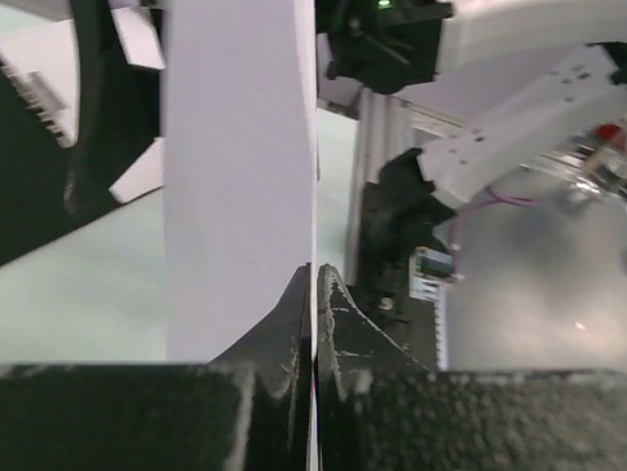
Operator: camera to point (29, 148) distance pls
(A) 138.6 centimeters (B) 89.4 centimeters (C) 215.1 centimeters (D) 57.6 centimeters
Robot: (D)
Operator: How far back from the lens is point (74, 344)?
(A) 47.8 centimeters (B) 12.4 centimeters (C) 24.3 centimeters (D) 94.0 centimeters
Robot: (A)
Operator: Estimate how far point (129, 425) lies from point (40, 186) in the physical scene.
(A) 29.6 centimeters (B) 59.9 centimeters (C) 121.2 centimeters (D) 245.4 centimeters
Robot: (B)
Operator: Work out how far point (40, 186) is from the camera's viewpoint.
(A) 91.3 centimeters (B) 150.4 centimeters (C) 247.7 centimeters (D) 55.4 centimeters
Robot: (D)
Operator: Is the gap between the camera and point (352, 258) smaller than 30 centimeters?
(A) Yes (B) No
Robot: (B)
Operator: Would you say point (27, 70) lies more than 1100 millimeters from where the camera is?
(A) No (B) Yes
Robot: (A)
